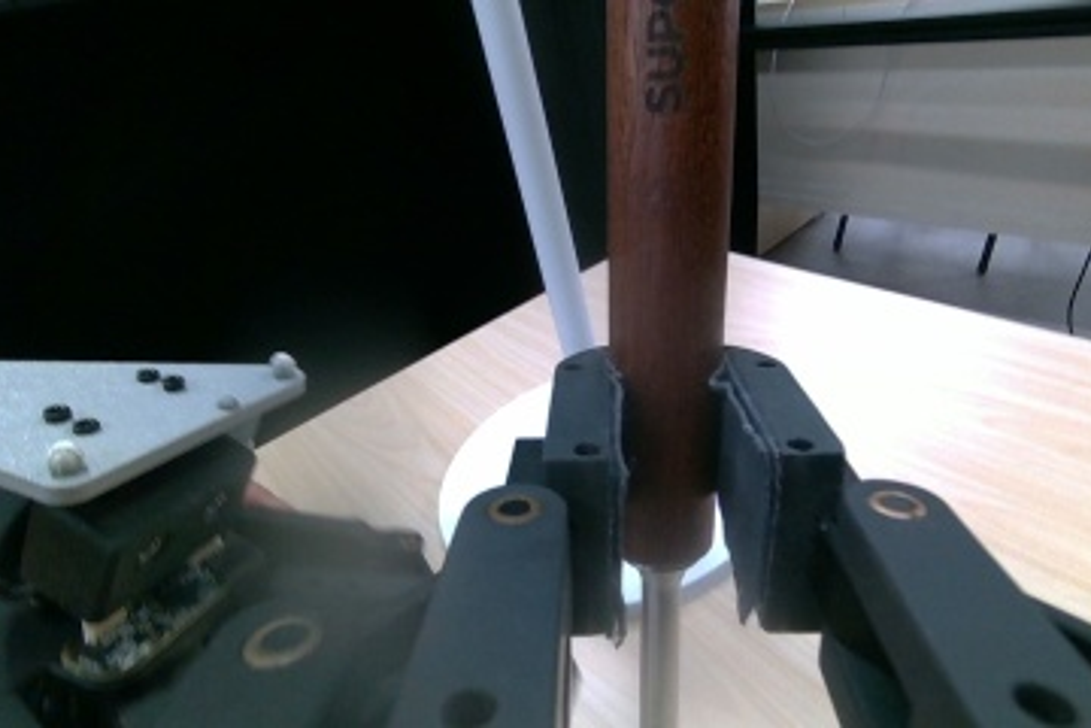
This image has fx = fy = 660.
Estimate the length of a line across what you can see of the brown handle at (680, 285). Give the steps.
Physical size: about 1.6 cm
Edges: (610, 285), (722, 285)
Apparent size = 722 - 610 = 112 px
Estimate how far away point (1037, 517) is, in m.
0.317
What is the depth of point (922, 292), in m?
1.640
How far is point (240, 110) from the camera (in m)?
0.697
